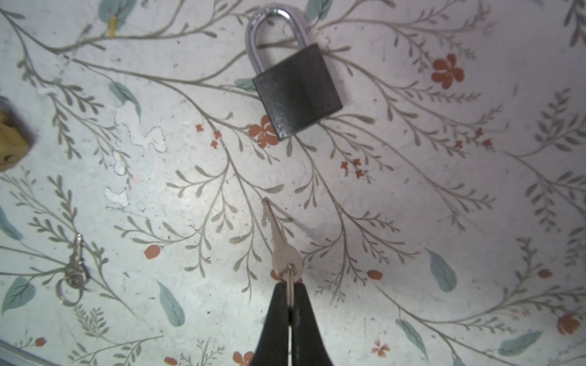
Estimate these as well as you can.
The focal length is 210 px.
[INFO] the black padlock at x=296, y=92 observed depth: 3 inches
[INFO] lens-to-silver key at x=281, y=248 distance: 4 inches
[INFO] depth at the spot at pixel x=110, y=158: 4 inches
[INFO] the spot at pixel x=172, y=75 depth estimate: 4 inches
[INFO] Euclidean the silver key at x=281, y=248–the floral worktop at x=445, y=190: 3 inches
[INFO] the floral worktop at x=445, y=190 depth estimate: 4 inches
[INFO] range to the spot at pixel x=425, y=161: 4 inches
